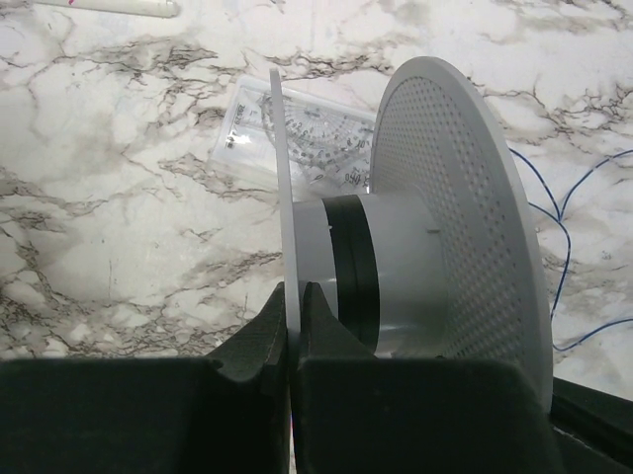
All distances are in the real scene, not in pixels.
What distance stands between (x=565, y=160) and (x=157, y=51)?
34.3 cm

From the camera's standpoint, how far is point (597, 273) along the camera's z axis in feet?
0.980

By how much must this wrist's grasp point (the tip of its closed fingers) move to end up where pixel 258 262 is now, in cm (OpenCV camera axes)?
(-4.1, -0.3, 15.6)

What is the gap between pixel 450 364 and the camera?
0.033 metres

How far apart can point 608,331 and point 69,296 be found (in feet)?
1.390

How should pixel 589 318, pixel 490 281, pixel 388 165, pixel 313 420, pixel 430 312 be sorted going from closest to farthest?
pixel 313 420
pixel 490 281
pixel 430 312
pixel 388 165
pixel 589 318

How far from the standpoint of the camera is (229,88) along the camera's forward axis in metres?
0.315

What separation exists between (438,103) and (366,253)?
6.4cm

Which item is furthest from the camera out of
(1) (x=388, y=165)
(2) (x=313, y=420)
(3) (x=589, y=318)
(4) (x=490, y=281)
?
(3) (x=589, y=318)

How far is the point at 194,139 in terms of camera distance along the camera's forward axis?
31.3 cm

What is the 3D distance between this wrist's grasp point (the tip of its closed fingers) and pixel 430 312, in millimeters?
53

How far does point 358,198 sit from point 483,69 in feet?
0.689

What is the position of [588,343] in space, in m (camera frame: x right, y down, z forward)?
(0.208, 0.078, 0.295)

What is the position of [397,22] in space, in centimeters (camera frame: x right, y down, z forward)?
(6.4, -18.1, 31.6)

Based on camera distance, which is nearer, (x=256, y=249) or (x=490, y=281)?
(x=490, y=281)

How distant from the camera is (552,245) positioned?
30.1 centimetres

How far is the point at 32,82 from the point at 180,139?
13.6cm

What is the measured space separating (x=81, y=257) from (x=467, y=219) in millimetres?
299

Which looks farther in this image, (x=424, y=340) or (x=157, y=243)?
(x=157, y=243)

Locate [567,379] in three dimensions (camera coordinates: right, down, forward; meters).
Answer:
(0.190, 0.106, 0.294)

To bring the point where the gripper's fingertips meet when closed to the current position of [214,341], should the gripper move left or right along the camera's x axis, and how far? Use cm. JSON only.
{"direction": "left", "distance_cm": 7.6}

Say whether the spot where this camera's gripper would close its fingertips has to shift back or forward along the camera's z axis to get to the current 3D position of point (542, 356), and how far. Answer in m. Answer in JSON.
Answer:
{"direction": "back", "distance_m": 0.045}

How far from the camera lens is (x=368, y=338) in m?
0.163

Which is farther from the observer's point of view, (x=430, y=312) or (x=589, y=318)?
(x=589, y=318)

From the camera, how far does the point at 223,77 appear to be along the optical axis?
316 millimetres

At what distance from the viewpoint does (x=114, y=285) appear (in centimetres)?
30.6

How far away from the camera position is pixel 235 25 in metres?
0.319
